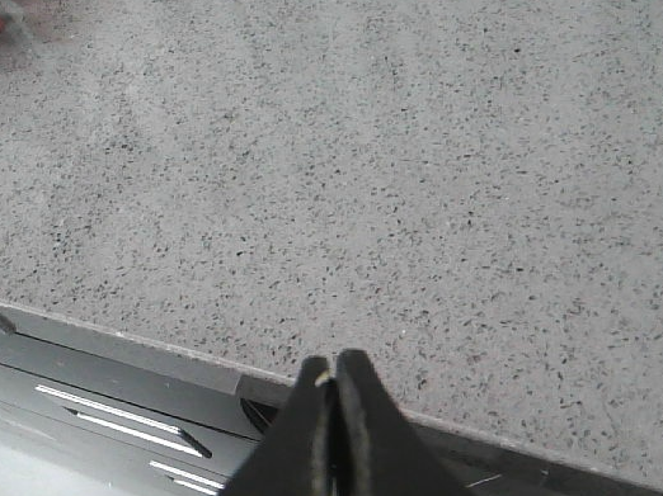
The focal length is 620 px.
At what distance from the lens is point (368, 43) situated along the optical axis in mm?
380

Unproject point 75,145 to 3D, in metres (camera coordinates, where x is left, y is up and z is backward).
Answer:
(0.157, 0.063, -0.384)

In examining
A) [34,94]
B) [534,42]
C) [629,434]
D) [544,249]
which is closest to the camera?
[629,434]

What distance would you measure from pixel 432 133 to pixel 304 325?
12.5 centimetres

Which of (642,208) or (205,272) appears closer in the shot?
(642,208)

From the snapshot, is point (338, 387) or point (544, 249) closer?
point (338, 387)

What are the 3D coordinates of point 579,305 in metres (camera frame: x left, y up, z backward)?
(-0.100, -0.023, -0.254)

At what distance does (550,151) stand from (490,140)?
2.9 cm

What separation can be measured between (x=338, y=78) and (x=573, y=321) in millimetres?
198

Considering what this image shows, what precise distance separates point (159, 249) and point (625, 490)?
22.9cm

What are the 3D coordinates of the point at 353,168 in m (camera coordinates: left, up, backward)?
(-0.012, 0.042, -0.324)

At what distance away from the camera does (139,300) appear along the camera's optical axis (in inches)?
11.94

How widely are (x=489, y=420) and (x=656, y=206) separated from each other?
12.2 centimetres

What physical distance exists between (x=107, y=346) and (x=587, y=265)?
22.6cm

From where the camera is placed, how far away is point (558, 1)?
1.198ft

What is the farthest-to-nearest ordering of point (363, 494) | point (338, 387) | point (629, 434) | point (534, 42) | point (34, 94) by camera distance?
point (34, 94) > point (534, 42) > point (629, 434) > point (338, 387) > point (363, 494)

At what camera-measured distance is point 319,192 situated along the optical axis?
319mm

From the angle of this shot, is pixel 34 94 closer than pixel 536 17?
No

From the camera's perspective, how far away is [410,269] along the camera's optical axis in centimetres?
28.0

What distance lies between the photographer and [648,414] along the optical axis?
22.5 cm

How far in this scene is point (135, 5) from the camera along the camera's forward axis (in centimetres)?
46.4

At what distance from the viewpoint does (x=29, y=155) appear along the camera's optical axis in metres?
0.387

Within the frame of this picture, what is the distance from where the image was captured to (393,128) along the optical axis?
1.096ft
